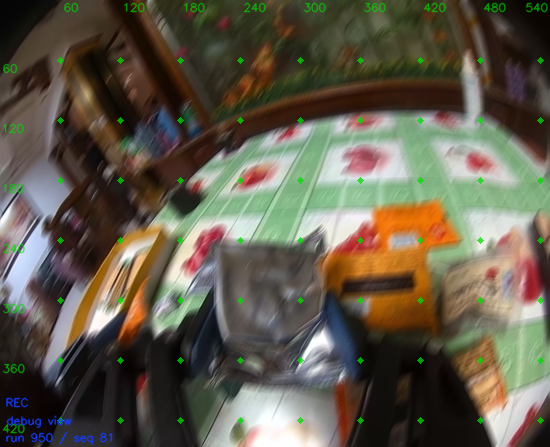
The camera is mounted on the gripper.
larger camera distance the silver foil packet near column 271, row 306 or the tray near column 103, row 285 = The tray.
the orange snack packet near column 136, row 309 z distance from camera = 0.119 meters.
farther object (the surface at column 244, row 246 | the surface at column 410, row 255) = The surface at column 410, row 255.
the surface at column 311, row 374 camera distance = 0.088 meters.
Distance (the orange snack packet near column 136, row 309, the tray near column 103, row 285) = 0.340 meters.
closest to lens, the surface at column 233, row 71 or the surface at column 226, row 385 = The surface at column 226, row 385.
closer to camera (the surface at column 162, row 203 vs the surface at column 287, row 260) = The surface at column 287, row 260.
